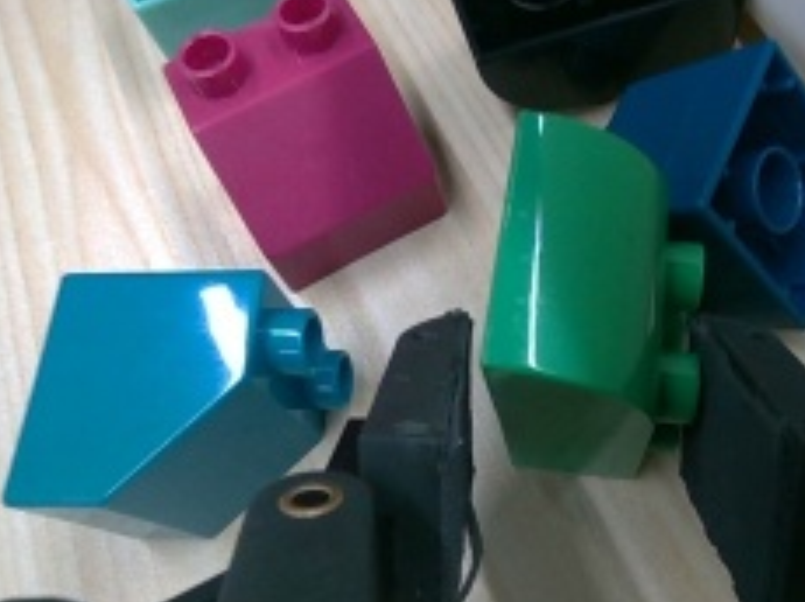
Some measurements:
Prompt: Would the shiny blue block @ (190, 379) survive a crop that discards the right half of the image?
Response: yes

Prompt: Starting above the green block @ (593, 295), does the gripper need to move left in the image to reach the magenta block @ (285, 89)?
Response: yes

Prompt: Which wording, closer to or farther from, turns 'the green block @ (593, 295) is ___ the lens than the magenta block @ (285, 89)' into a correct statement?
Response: closer to

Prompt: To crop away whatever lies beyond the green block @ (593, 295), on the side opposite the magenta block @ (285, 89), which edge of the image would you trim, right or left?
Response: right

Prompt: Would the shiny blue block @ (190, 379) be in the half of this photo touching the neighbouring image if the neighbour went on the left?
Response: yes

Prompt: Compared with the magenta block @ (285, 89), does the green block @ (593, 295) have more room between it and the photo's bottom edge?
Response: no

